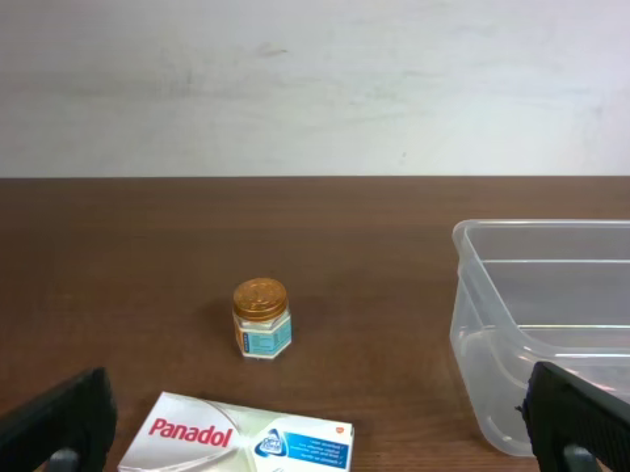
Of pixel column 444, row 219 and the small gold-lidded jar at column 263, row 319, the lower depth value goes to the small gold-lidded jar at column 263, row 319.
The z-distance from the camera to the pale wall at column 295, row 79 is 22.2 inches.
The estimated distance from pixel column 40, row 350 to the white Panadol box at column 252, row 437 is 8.0 inches.
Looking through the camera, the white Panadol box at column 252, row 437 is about 9.4 inches away.
